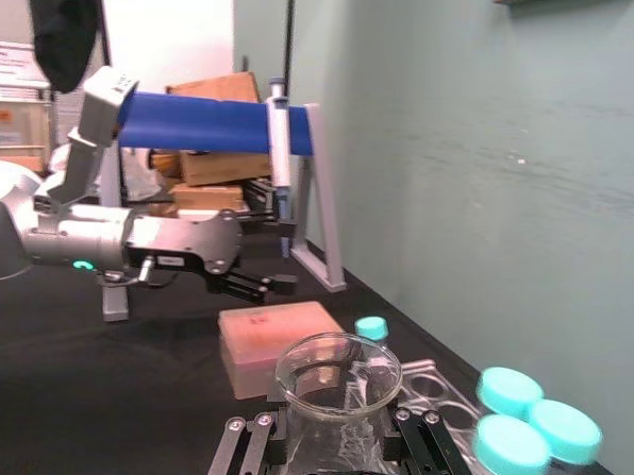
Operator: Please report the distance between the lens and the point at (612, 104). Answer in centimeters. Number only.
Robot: 66.4
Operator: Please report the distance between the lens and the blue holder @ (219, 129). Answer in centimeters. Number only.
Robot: 54.3
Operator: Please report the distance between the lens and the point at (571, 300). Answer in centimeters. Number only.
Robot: 74.6
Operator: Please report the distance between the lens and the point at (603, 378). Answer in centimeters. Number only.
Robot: 70.7
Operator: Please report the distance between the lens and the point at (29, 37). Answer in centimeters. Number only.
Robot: 201.8
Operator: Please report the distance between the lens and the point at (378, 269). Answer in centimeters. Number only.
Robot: 129.9
